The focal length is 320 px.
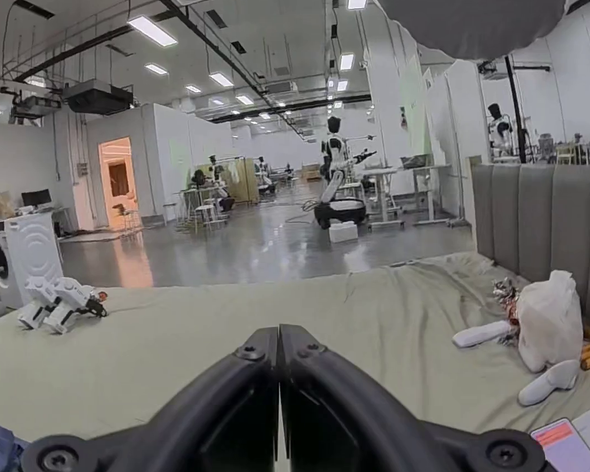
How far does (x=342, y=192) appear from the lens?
15.974ft

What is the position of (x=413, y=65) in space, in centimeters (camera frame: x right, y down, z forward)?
(161.0, -220.7, 357.8)

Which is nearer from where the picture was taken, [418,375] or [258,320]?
[418,375]

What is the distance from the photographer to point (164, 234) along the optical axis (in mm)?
5687

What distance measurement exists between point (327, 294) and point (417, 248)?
217.7cm

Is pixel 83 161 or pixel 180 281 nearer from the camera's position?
pixel 180 281

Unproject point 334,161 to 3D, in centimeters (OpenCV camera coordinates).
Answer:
(55.0, -101.2, 418.8)

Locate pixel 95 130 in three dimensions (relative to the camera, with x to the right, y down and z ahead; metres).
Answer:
(-5.176, -2.582, 6.748)

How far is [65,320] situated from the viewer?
0.909 metres

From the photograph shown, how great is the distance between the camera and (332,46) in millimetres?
6931

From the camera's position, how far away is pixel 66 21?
464.5cm

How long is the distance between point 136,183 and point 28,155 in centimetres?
300.5

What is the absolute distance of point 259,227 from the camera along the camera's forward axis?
17.286ft

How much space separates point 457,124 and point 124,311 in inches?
136.60

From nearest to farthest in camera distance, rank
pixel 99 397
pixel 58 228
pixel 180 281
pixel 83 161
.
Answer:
pixel 99 397 → pixel 180 281 → pixel 58 228 → pixel 83 161

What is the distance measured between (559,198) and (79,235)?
8.120 m

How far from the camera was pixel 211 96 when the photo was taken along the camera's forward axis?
7.274 meters

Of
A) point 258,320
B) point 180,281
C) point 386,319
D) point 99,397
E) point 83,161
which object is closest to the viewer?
point 99,397

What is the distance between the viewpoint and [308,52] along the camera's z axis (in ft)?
24.842

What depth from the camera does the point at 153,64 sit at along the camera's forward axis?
6903 mm

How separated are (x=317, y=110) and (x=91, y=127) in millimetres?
5961

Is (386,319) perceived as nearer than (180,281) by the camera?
Yes

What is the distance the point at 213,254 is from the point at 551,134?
30.854 ft
